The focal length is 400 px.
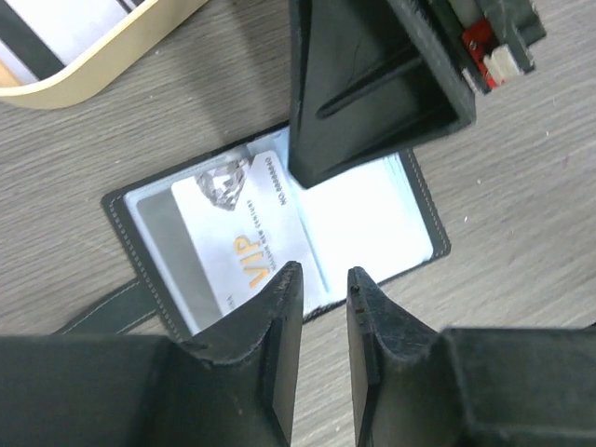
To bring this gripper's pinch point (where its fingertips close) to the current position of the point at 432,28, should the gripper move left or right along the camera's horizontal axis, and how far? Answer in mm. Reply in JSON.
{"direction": "right", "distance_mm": 28}

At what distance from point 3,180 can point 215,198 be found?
9.6 cm

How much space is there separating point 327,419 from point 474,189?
0.530 feet

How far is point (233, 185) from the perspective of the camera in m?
0.203

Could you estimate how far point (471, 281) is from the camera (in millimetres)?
240

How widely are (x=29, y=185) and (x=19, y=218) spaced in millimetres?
16

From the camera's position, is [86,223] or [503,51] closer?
[503,51]

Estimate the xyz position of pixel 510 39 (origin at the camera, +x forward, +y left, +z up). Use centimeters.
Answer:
(9.7, -5.3, 4.6)

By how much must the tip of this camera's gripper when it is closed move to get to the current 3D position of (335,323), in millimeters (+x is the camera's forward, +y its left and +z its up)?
(79, -12, -38)

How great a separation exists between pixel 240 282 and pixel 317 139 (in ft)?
0.296

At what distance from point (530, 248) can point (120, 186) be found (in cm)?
24.0

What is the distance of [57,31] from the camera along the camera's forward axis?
0.593 ft

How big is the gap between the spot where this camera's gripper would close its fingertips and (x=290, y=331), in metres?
0.038

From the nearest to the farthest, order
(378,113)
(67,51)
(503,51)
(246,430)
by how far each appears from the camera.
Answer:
(246,430) → (503,51) → (378,113) → (67,51)

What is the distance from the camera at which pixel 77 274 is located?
8.03 inches

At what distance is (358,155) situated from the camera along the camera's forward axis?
0.495ft

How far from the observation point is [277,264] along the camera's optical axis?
210mm

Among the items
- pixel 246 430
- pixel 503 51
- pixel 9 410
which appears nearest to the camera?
pixel 9 410

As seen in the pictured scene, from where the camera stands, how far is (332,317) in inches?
8.94

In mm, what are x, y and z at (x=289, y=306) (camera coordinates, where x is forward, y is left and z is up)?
(109, 2, -23)

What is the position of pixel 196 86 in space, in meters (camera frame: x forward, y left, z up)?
(0.205, 0.050, 0.068)

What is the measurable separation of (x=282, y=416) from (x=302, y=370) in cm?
13.3

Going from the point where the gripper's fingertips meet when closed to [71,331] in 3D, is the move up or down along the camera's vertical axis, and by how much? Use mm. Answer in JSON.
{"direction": "down", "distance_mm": 35}

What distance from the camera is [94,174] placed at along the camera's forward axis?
0.201m

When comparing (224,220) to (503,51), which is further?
(224,220)

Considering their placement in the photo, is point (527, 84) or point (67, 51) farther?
point (527, 84)

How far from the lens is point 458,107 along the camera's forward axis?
112 mm
